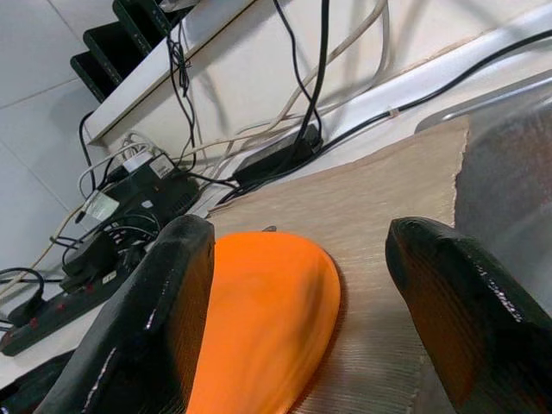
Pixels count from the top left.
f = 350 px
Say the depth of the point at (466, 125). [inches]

10.5 inches

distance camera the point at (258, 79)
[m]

0.494 metres

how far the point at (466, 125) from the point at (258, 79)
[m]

0.310 metres

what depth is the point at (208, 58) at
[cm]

51.2 centimetres

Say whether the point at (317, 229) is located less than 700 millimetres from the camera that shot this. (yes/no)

yes

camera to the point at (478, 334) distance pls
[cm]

6.2 centimetres

